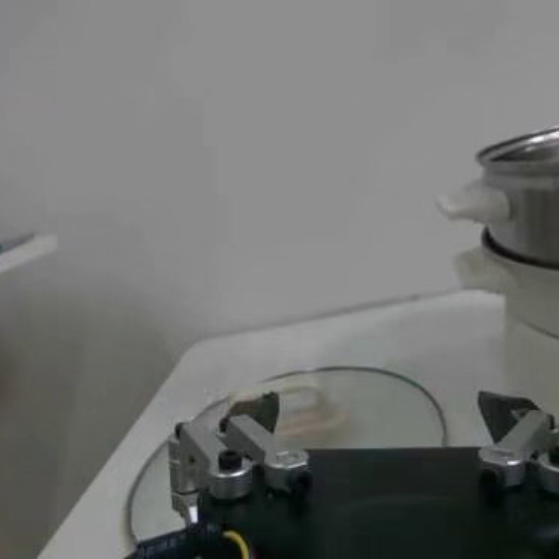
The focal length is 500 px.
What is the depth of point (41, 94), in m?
0.672
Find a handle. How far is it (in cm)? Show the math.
Pixel: (479, 202)
Edge pixels: (439, 211), (505, 196)
Span in pixels = sqrt((505 - 439)**2 + (211 - 196)**2) = 68 px
Actual span ~ 5.0 cm
Distance = focal length * actual span / span in pixels = 500 * 5.0 / 68 = 36.8 cm
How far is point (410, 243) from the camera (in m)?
0.725
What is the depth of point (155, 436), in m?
0.527
